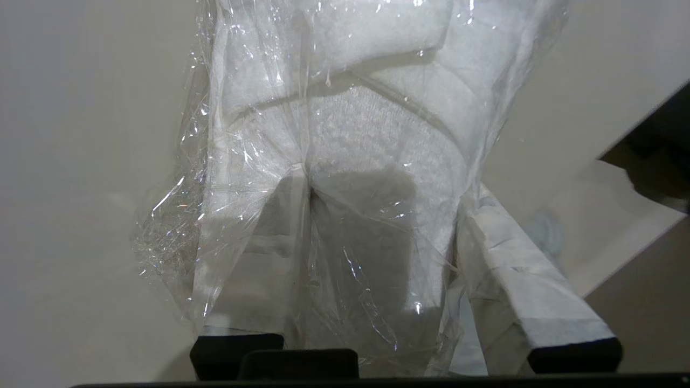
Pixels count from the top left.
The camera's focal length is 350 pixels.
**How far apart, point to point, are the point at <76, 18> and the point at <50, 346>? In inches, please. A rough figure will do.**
5

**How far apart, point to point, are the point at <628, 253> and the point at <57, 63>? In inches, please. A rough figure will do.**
15

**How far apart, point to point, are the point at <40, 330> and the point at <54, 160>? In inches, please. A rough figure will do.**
3

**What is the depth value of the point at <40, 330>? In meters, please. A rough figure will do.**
0.15

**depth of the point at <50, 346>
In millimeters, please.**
148

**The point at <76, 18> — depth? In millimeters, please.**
125

